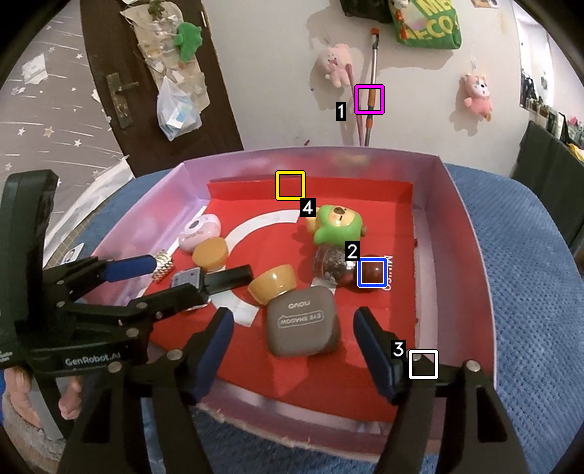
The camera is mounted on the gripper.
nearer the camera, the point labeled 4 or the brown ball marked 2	the brown ball marked 2
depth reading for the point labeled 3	0.066 m
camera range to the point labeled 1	0.812 m
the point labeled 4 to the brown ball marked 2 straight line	0.142 m
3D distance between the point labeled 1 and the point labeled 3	1.106 m
